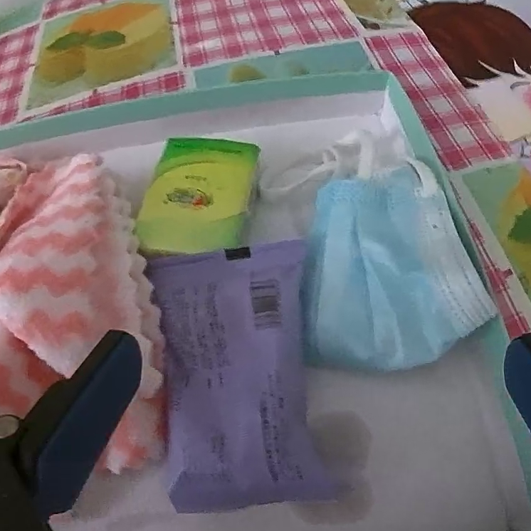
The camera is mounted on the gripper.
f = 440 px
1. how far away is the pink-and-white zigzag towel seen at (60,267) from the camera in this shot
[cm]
13.0 centimetres
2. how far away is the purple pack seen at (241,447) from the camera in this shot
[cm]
13.0 centimetres
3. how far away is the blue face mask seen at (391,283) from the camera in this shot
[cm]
15.6 centimetres
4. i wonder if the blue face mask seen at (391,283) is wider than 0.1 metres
no
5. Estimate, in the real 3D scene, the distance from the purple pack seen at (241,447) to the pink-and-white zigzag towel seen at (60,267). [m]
0.087 metres
